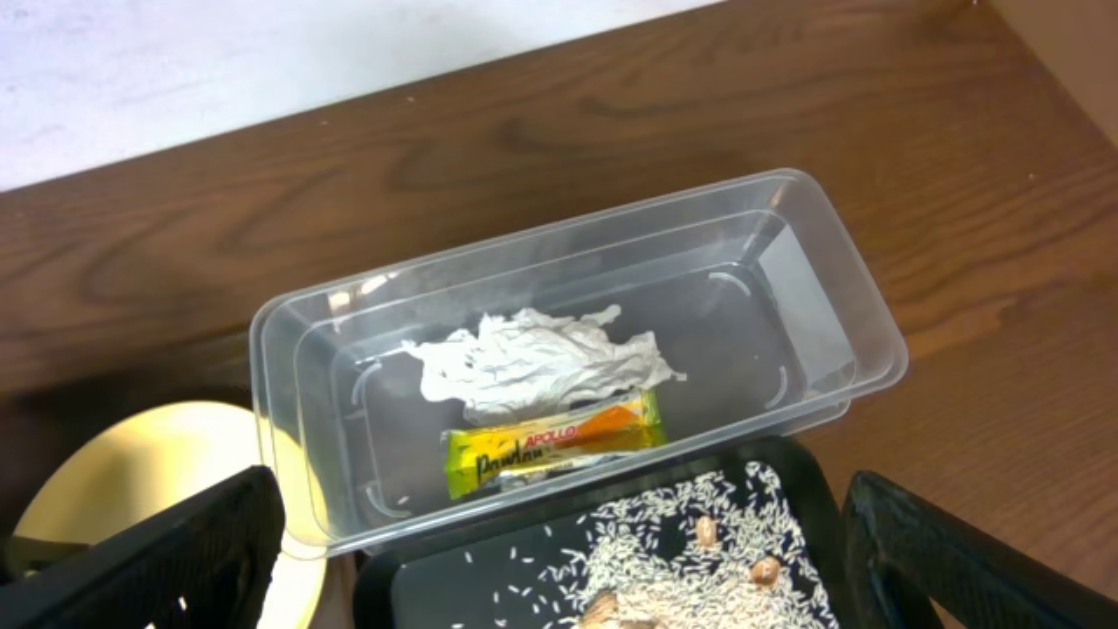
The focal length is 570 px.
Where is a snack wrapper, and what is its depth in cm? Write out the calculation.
Position in the image: (502, 455)
Opposite edges: (446, 466), (659, 416)
Size in the image = √((659 - 446)² + (466 - 416)²) = 219 px
Real size ≈ 13.4 cm
Distance = focal length · real size / size in the image = 570 · 13.4 / 219 = 34.9 cm
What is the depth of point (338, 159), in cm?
45.3
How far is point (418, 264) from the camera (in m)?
0.309
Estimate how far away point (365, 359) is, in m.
0.374
